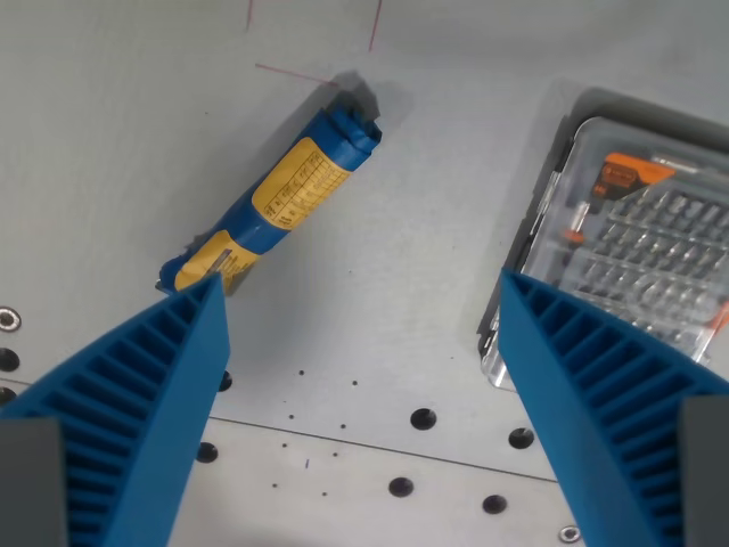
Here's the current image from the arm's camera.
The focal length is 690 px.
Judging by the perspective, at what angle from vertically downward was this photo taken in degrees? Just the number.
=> 26
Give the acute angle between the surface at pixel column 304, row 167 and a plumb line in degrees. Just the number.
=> 55
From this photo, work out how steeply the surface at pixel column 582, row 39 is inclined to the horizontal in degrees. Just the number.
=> 0
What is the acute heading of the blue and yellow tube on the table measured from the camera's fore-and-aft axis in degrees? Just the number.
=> 49
